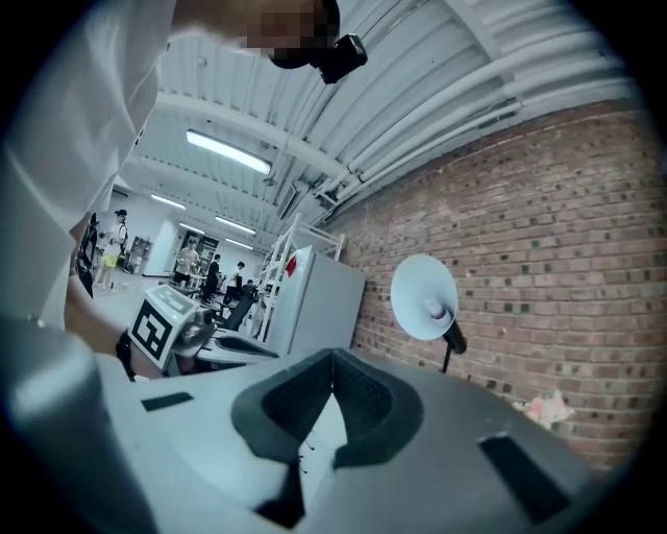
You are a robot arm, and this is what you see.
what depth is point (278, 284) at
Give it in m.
Point (278, 284) sits about 1.447 metres away.
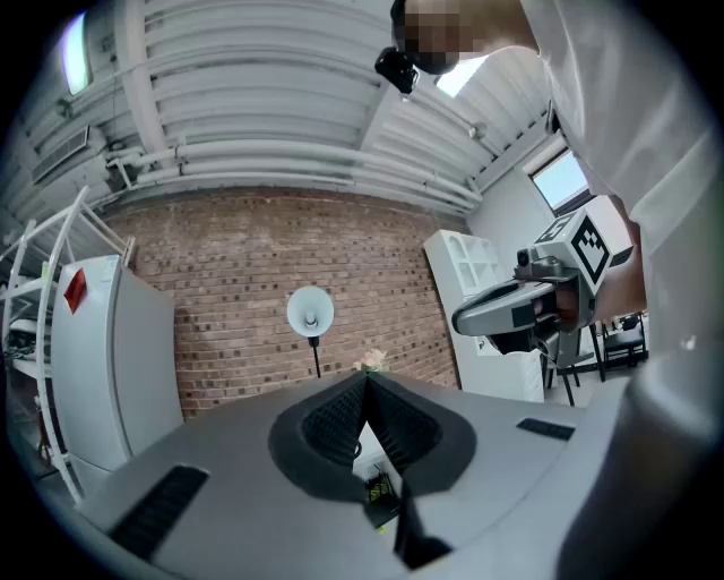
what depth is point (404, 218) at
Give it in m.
Point (404, 218) sits about 1.864 metres away.
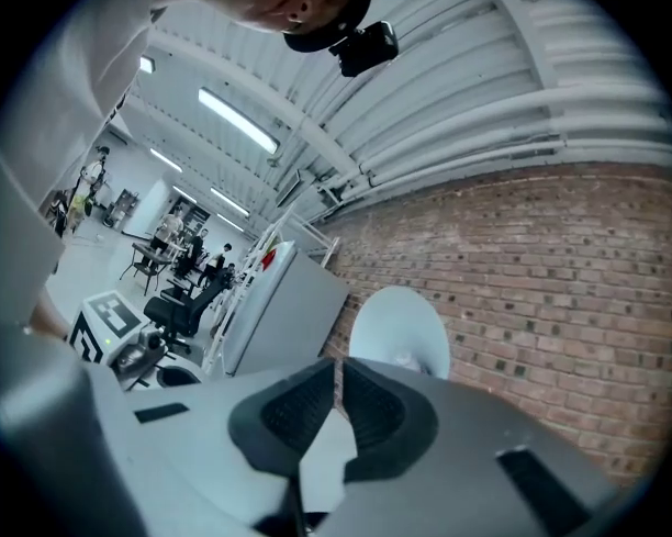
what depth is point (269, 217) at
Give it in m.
Point (269, 217) sits about 4.519 metres away.
